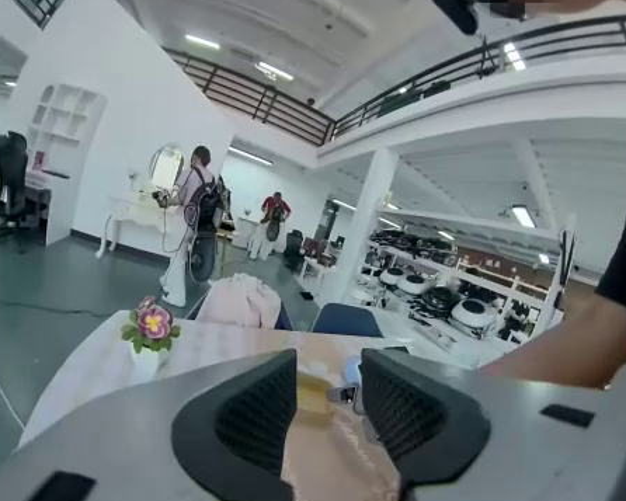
The spot at pixel (454, 121) is how far from the camera? No need to be exact.
Answer: 1.6 m
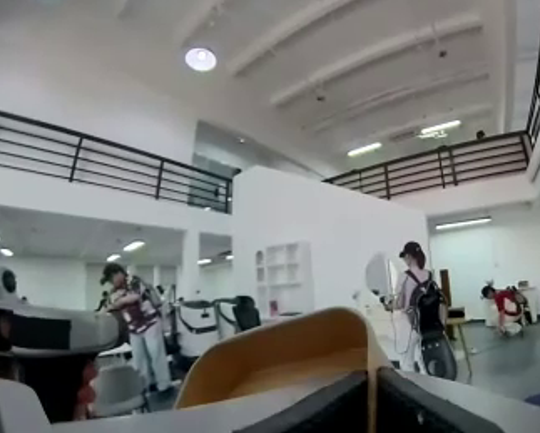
The spot at pixel (509, 178) is how far from the camera? No need to be exact.
Answer: 3.0 m
